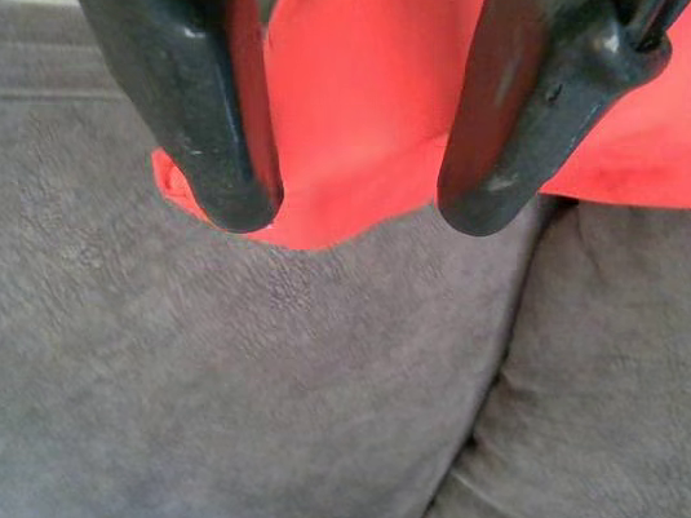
**Question:** the spot at (249, 206) vs the spot at (556, 341), which is further away
[A] the spot at (556, 341) [B] the spot at (249, 206)
**Answer:** A

**Question:** How far does the spot at (106, 358) lie from the point of view of this shot?
[A] 436 mm [B] 75 mm [C] 135 mm [D] 243 mm
**Answer:** D

**Question:** ok so the spot at (67, 435) and the spot at (481, 456), which one is further away from the camera in this shot
[A] the spot at (67, 435) [B] the spot at (481, 456)
**Answer:** B

